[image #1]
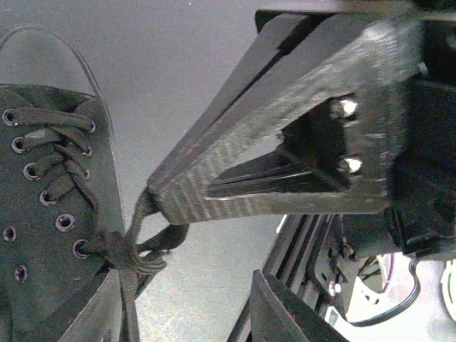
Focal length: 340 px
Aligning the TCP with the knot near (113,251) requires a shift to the left.
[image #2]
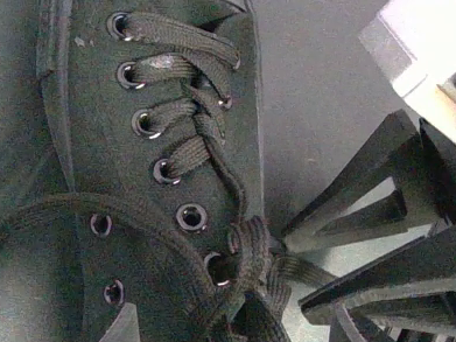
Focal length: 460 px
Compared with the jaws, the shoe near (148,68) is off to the left.
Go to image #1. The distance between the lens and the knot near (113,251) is 161 millimetres.
